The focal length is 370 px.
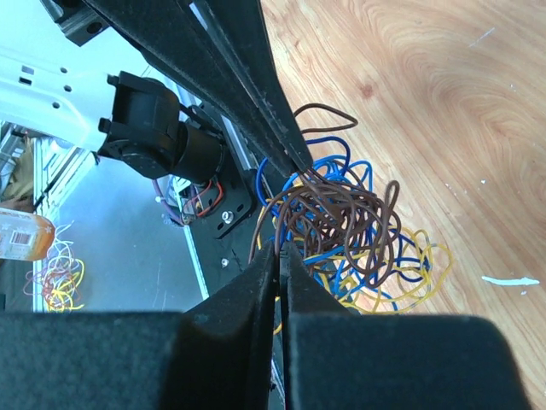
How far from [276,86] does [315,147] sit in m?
0.268

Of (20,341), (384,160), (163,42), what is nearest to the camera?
(20,341)

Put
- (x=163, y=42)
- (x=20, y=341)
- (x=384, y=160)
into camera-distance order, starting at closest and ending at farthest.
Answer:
(x=20, y=341) → (x=163, y=42) → (x=384, y=160)

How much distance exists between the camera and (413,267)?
278 mm

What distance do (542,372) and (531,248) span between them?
0.077m

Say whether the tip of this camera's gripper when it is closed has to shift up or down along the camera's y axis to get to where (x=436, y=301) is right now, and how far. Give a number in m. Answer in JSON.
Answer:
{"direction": "down", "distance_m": 0.054}

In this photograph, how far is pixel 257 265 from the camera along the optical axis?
11.5cm

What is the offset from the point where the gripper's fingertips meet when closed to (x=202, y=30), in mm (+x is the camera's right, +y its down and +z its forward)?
(-23, -66, -49)

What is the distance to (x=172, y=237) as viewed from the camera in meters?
0.498

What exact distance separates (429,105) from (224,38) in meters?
0.254

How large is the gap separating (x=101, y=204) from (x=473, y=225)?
23.84 inches

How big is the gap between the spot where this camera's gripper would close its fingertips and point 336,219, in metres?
0.027

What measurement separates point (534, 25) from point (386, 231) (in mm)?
231

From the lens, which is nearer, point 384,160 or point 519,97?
point 519,97

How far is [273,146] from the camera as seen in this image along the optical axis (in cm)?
12.6

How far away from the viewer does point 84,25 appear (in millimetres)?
139

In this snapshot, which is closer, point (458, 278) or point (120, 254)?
point (458, 278)

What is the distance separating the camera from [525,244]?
0.774 ft

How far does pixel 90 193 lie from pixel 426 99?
622 millimetres

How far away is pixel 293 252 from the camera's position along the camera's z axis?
12.8cm

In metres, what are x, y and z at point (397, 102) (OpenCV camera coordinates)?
(0.113, -0.093, 0.326)

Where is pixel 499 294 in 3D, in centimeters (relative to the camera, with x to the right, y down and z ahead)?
(15.5, 6.1, 24.0)

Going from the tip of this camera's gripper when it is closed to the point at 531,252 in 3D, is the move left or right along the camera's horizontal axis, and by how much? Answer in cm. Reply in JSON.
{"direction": "right", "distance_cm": 16.9}

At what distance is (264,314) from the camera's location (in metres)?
0.097

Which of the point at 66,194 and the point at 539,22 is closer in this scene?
the point at 539,22

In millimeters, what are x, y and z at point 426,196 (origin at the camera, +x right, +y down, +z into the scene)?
(125, -7, 289)

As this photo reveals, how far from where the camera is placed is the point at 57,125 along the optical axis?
33.4cm
